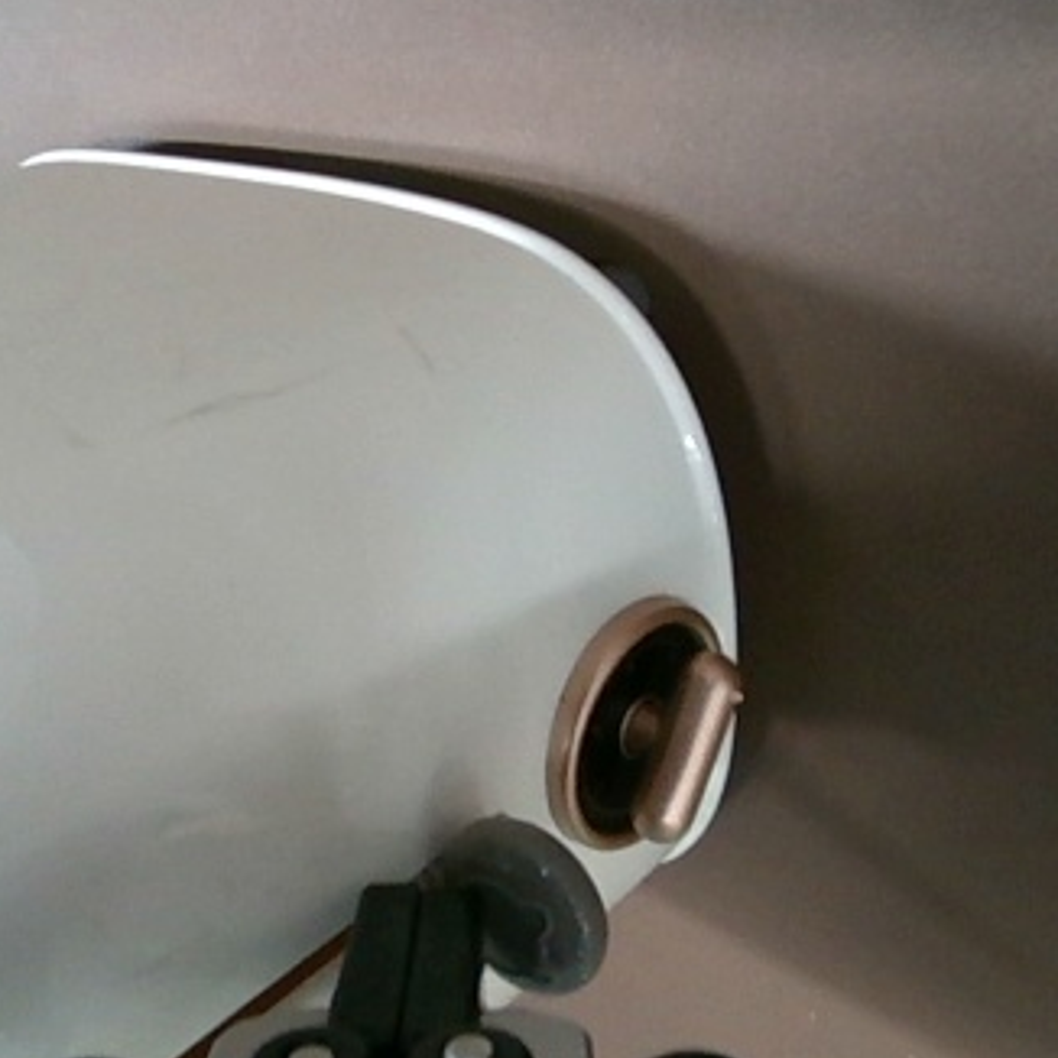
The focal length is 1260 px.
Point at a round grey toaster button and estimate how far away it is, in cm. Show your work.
Location: (530, 910)
Opposite edges: (466, 829), (588, 981)
Size in pixels = √((588 − 466)² + (981 − 829)²) = 195 px
Actual size ≈ 2.4 cm
Distance = focal length × actual size ÷ size in pixels = 1260 × 2.4 ÷ 195 = 15.5 cm
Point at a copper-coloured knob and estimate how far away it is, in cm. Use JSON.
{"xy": [650, 728], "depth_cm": 18.9}
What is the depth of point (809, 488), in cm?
20.7
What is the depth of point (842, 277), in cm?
18.7
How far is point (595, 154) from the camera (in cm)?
21.0
